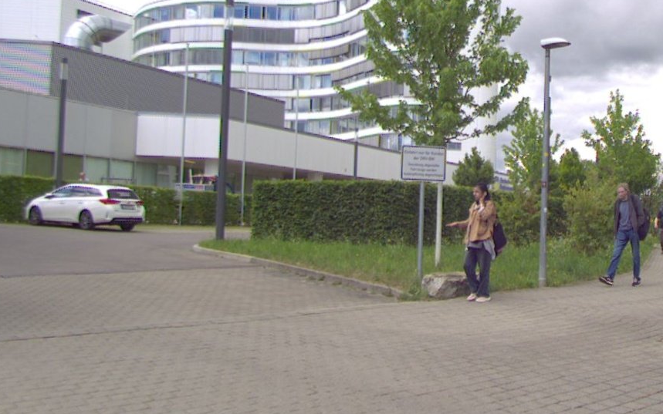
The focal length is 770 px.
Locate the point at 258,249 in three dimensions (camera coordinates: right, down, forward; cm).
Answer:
(-146, 85, 1648)

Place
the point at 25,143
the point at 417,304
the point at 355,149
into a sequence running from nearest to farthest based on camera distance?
the point at 417,304, the point at 25,143, the point at 355,149

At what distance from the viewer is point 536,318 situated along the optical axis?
896cm

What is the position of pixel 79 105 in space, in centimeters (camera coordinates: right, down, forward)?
(-1300, -521, 4339)

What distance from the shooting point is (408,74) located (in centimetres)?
1430

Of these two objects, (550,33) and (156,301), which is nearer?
(156,301)

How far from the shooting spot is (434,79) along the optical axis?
14.4m

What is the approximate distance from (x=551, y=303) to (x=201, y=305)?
4.58 metres

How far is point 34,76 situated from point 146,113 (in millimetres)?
6670

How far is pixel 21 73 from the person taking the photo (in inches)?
1869

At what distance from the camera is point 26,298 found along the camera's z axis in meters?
10.8

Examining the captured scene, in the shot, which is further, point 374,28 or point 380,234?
point 380,234

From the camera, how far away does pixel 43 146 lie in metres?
41.7

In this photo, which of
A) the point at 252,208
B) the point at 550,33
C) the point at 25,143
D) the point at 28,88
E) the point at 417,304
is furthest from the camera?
the point at 28,88

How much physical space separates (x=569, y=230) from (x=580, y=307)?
825 cm

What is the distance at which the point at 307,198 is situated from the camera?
20573 millimetres

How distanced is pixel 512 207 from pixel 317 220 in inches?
197

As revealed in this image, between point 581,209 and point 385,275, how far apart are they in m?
5.94

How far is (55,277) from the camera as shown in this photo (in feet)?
41.9

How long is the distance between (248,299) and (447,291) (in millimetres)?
2803

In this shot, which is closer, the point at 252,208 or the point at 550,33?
the point at 550,33

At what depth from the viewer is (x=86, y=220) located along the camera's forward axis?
26.8 meters

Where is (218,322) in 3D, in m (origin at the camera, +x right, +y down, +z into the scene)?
(-1.21, 1.23, 8.84)
